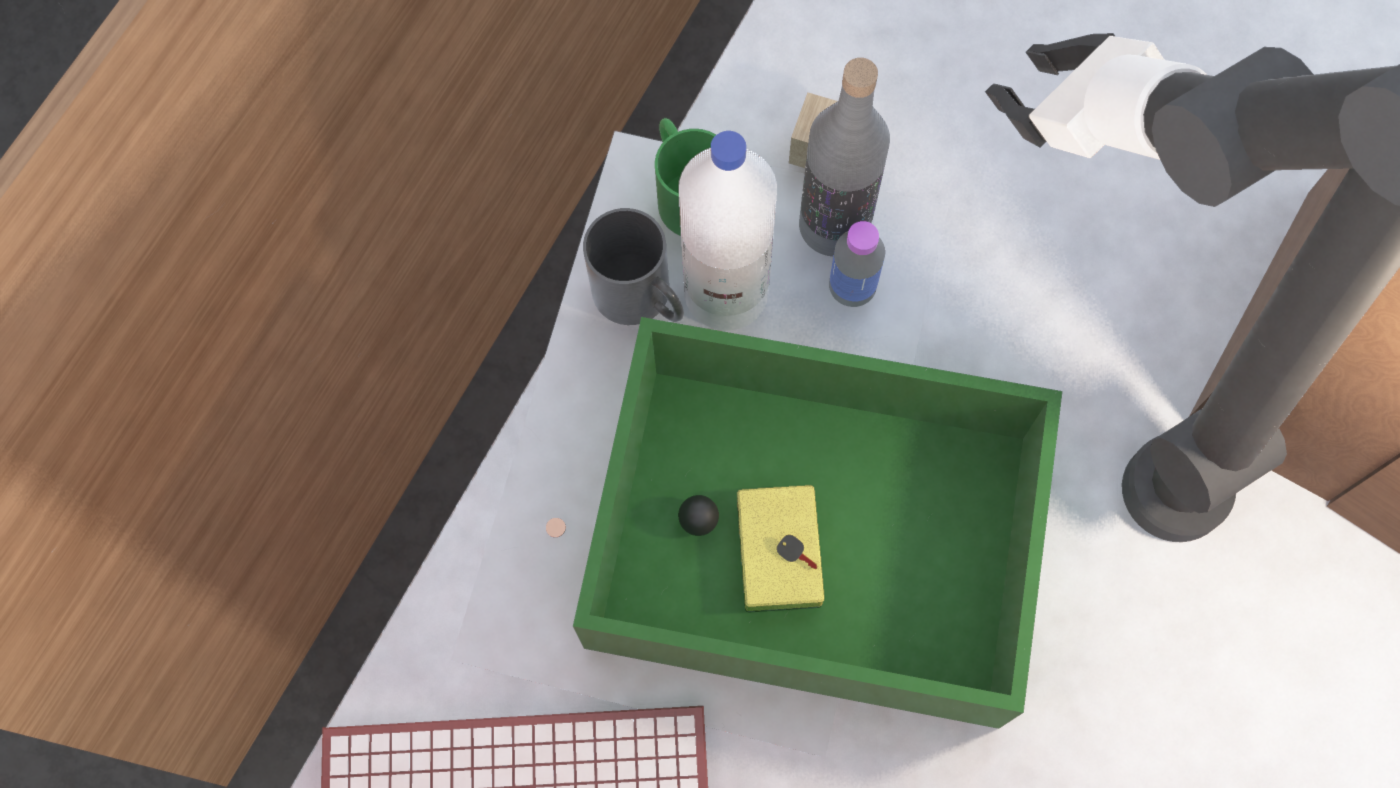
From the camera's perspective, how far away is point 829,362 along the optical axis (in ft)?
4.58

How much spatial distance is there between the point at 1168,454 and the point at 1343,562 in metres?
0.26

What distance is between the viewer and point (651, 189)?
1.59 metres

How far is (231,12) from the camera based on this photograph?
130.3 cm

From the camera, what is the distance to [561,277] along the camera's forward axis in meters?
2.44

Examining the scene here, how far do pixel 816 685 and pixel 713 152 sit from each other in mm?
493

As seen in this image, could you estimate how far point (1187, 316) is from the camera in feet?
5.05

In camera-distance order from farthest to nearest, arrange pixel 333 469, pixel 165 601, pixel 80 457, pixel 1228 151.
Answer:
pixel 333 469 > pixel 165 601 > pixel 80 457 > pixel 1228 151

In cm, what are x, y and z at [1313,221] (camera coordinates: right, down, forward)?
(58.0, -16.3, 140.9)

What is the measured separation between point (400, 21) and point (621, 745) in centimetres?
80.0

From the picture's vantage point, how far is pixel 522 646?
4.700 ft

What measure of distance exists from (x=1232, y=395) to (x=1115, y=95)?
0.885 feet

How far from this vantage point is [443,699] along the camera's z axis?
1.42 meters

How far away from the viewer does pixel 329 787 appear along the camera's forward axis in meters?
1.38

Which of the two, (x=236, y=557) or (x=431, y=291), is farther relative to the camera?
(x=431, y=291)

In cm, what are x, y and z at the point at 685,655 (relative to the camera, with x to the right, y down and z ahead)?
(-1.3, 23.7, 135.0)

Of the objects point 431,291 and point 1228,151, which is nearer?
point 1228,151

